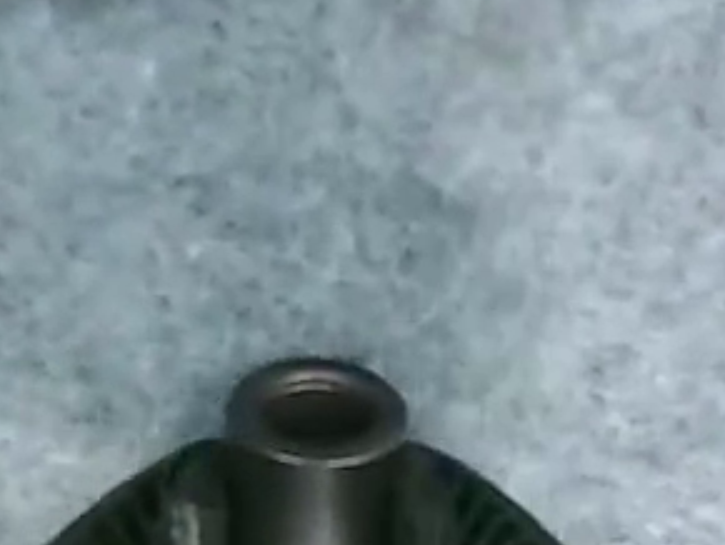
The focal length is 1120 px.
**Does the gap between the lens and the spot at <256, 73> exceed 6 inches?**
No

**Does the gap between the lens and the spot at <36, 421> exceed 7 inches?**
No

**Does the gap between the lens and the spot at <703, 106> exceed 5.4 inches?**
No

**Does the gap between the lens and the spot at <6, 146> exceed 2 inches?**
Yes

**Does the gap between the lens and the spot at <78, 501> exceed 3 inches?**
Yes

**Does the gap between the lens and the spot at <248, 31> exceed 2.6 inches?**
Yes

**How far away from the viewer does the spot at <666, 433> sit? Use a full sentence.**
The photo places the spot at <666, 433> at a depth of 4.6 inches.

